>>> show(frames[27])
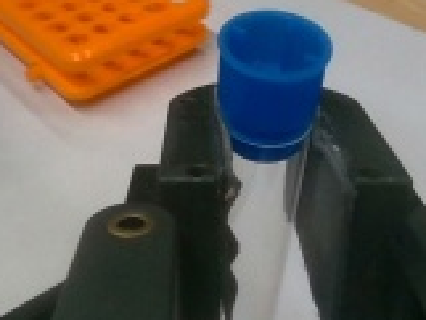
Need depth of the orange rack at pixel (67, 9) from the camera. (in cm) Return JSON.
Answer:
{"value_cm": 41.2}
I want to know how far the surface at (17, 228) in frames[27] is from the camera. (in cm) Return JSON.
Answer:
{"value_cm": 31.9}
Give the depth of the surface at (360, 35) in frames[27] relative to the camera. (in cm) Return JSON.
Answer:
{"value_cm": 46.1}
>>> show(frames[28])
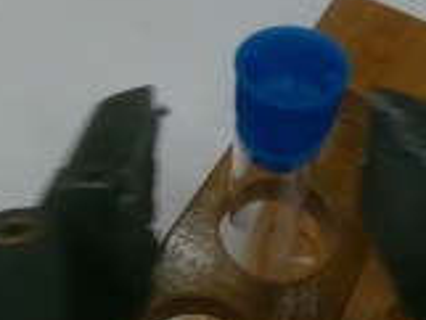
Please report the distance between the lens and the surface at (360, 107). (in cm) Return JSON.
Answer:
{"value_cm": 11.8}
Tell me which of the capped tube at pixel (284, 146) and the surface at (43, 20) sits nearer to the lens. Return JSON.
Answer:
{"value": "capped tube at pixel (284, 146)"}
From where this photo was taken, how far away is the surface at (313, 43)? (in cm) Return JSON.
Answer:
{"value_cm": 7.1}
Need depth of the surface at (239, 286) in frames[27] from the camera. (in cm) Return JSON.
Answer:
{"value_cm": 9.7}
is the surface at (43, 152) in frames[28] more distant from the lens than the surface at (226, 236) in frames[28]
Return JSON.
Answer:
{"value": true}
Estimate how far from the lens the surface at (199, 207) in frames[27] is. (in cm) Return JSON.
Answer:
{"value_cm": 7.4}
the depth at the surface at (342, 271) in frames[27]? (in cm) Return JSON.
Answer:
{"value_cm": 7.8}
